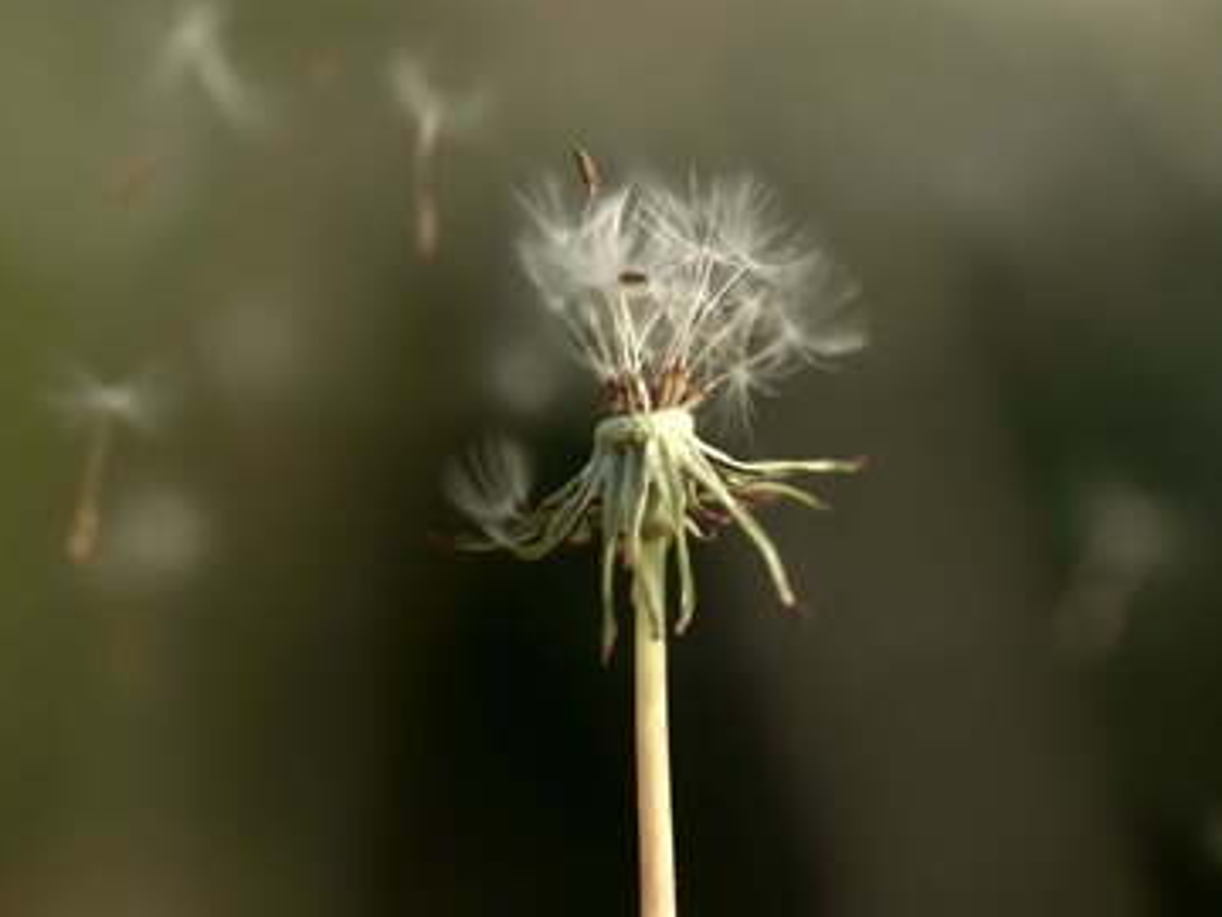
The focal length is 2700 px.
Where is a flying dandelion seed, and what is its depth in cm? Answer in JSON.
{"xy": [429, 137], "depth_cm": 19.7}
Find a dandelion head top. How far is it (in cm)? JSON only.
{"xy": [660, 371], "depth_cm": 17.5}
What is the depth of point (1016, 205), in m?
0.19
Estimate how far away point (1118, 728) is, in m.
0.19
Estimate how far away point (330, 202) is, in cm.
19.7
